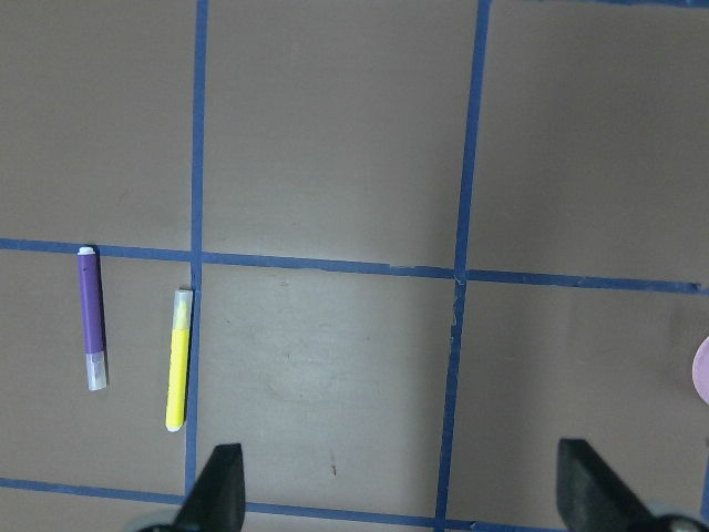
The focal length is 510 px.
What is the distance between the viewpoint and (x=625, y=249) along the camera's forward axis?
1.472 ft

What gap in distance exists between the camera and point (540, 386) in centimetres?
47.3

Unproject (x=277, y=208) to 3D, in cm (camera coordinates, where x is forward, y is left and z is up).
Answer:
(46.0, 7.2, 5.3)

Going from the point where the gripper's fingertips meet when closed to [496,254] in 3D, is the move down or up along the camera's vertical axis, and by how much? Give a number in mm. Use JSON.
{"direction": "up", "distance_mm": 70}

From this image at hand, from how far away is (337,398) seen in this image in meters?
0.49

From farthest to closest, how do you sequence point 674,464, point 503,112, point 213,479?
point 674,464, point 503,112, point 213,479

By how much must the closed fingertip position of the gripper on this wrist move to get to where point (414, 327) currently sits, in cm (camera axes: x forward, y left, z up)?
(31.0, -4.0, 0.3)

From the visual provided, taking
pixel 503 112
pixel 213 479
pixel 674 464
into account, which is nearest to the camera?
pixel 213 479

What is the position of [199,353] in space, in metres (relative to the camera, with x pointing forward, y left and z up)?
(0.486, 0.149, -0.080)

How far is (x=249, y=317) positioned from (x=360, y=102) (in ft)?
0.71

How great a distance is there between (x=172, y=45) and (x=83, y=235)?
0.620 ft

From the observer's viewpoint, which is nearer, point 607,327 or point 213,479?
point 213,479

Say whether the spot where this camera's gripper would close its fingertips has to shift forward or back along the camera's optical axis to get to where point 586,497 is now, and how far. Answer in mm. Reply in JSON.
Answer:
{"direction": "back", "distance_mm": 33}

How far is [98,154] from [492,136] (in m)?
0.35

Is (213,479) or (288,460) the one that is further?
(288,460)

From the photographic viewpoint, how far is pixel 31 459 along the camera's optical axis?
0.52 metres

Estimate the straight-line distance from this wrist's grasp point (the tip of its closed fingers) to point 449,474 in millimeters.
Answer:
368

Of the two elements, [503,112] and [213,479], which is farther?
[503,112]

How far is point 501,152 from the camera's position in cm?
44.1

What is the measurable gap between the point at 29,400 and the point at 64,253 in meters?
0.15

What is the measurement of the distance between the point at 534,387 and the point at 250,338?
26.7 centimetres

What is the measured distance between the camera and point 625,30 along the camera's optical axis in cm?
42.0

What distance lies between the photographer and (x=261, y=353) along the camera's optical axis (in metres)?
0.48

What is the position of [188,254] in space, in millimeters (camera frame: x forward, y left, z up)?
(471, 155, 13)

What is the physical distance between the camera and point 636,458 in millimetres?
479

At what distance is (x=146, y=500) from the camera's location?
1.690 feet

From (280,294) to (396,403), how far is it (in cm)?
14.9
